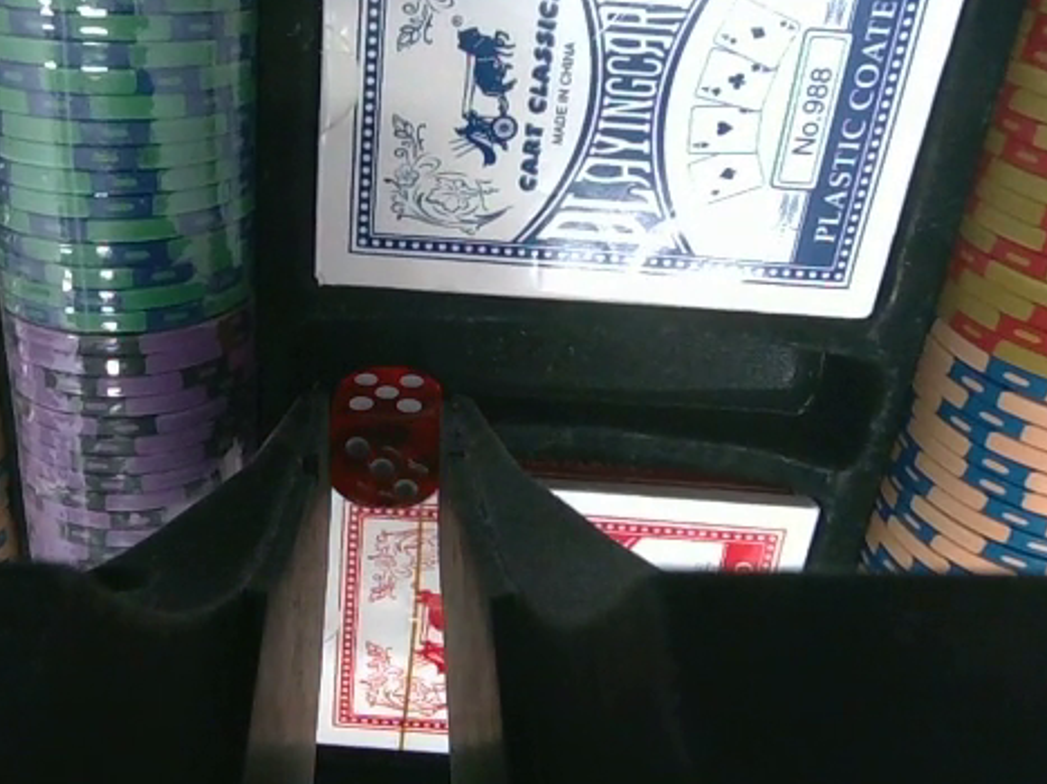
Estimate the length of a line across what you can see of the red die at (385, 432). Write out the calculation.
Physical size ≈ 2.3 cm
Endpoints: (385, 368), (385, 505)
Apparent size = 505 - 368 = 137 px
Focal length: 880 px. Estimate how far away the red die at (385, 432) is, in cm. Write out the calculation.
Distance = focal length × physical size / apparent size = 880 × 2.3 / 137 = 14.8 cm
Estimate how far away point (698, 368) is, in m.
0.164
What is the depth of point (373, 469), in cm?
14.3
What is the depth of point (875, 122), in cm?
12.9
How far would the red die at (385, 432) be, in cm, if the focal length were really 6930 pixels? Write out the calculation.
Distance = focal length × physical size / apparent size = 6930 × 2.3 / 137 = 116.3 cm
